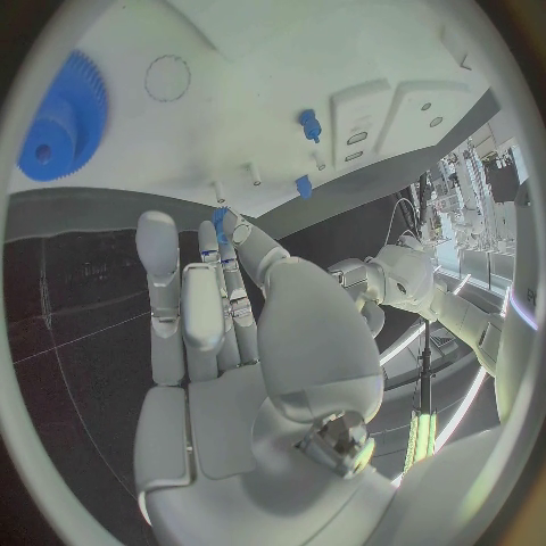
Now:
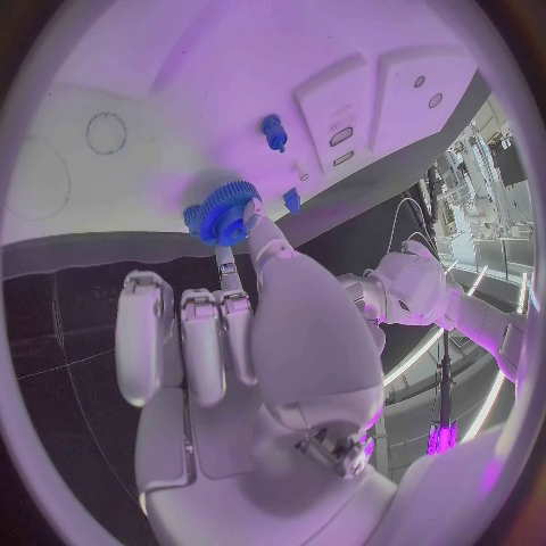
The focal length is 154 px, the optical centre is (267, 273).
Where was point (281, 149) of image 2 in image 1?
[316, 140]
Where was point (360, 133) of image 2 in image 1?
[371, 138]
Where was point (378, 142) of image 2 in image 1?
[383, 147]
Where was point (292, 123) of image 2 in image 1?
[323, 120]
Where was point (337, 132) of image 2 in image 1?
[355, 134]
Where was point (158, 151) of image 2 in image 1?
[210, 116]
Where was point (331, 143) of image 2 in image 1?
[348, 142]
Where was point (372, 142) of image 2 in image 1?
[379, 147]
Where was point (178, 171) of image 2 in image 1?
[219, 140]
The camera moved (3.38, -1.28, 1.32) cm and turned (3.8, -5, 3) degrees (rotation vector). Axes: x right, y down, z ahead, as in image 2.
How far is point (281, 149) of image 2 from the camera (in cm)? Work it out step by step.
Same point in image 1: (316, 140)
Lens distortion: too large to triangulate
Depth ≈ 9.0 cm
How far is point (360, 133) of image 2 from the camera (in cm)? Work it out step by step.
Same point in image 1: (371, 138)
Lens distortion: too large to triangulate
Depth ≈ 11.1 cm
